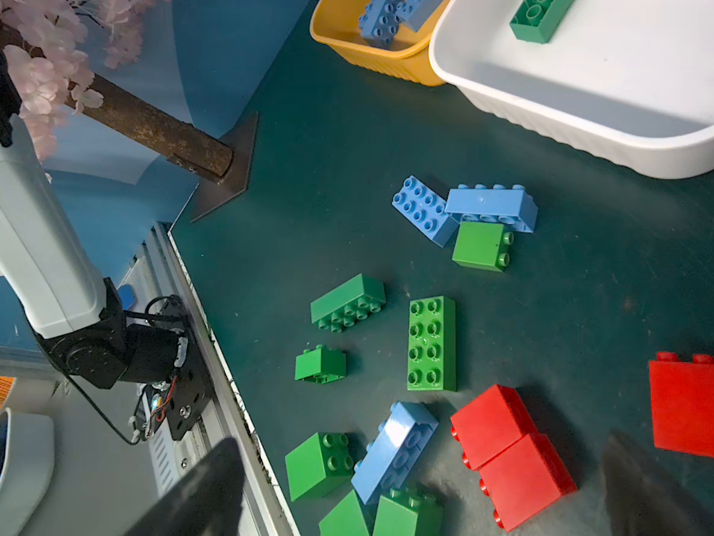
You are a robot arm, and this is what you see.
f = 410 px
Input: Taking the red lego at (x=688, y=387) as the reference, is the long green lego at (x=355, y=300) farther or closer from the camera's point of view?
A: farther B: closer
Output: A
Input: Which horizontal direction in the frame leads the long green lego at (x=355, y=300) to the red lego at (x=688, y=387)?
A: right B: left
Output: A
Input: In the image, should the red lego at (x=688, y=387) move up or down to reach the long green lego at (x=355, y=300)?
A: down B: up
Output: B
